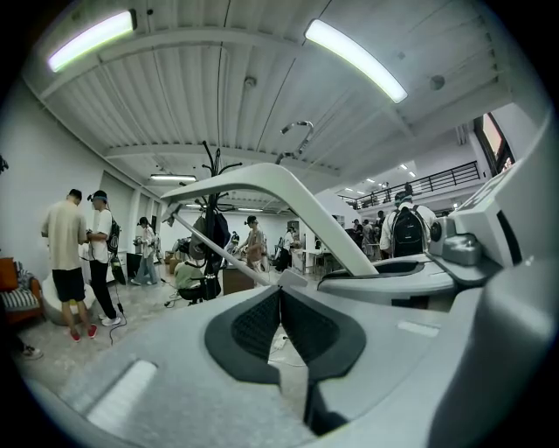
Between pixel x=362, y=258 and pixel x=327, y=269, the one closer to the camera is pixel x=362, y=258.
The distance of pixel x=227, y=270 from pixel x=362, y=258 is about 2.05 metres.
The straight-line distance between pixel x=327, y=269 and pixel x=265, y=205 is 3.04 metres.
